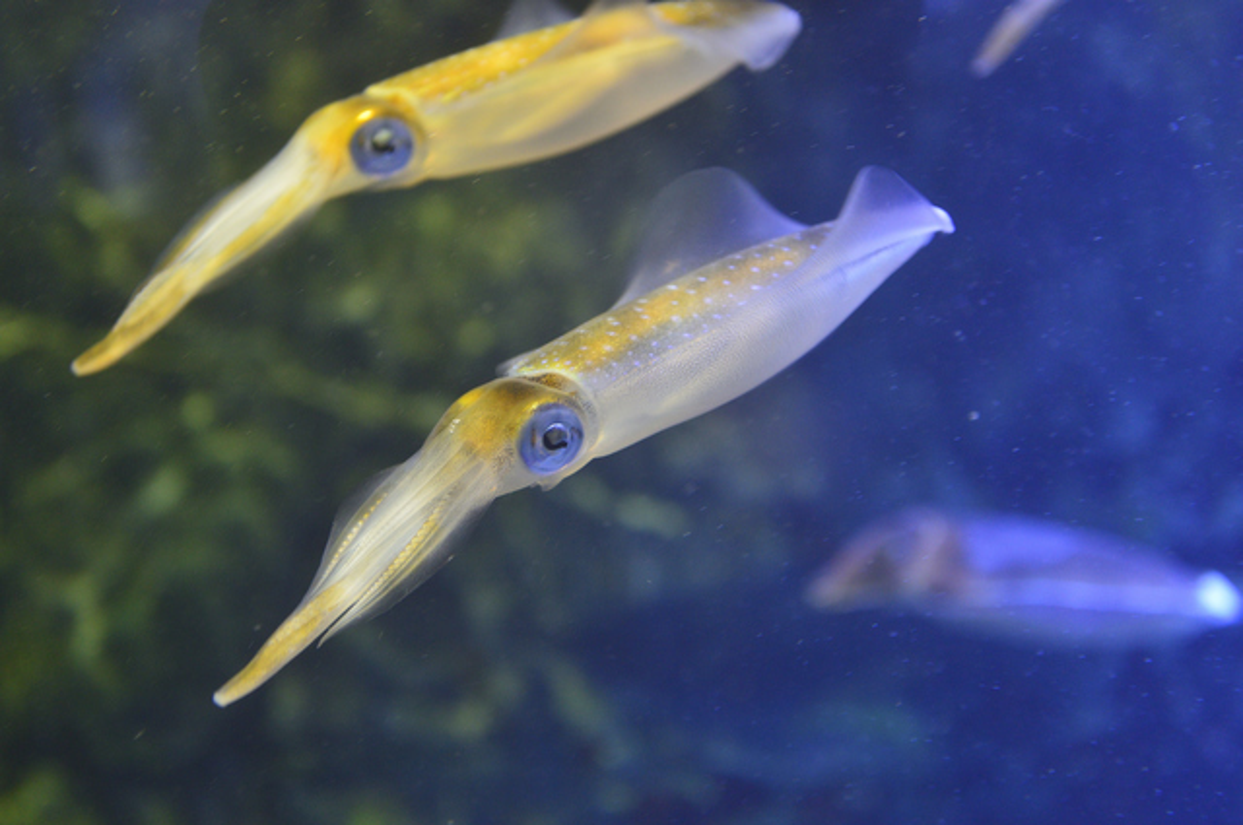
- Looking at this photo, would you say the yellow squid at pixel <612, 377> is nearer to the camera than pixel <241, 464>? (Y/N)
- Y
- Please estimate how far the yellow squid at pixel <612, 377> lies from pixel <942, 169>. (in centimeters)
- around 16.5 centimeters
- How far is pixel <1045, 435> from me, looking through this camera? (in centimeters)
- around 41.7 centimeters
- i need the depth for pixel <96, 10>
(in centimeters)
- around 40.8 centimeters
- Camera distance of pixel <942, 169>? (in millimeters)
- around 408 millimeters
